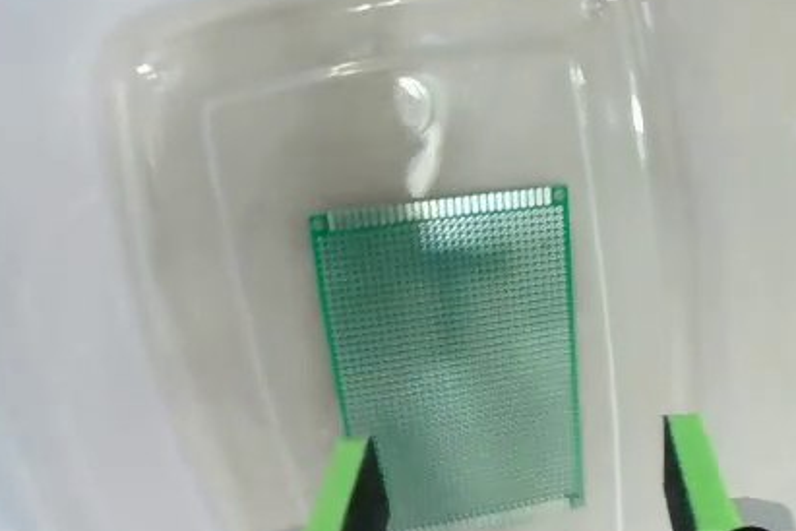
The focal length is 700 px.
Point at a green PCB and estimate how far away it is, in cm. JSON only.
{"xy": [448, 293], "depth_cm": 22.2}
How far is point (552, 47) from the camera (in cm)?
20.9
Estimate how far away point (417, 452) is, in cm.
23.5
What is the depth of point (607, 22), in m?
0.210
